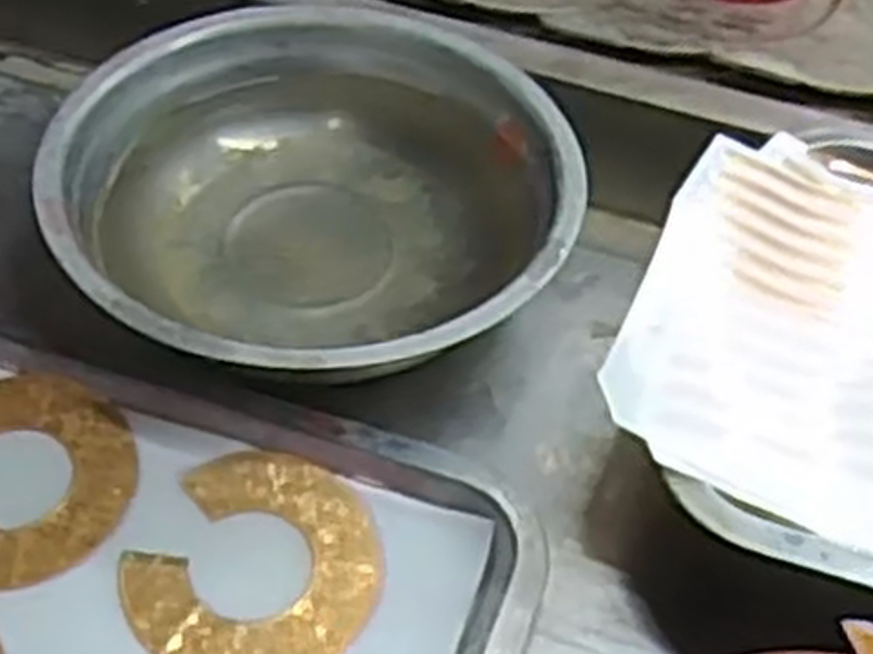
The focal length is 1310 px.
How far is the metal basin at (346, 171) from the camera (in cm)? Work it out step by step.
Opposite edges: (32, 185), (590, 185)
Physical size ≈ 21.6 cm
Apparent size = 590 - 32 = 558 px
Distance = focal length * physical size / apparent size = 1310 * 21.6 / 558 = 50.7 cm
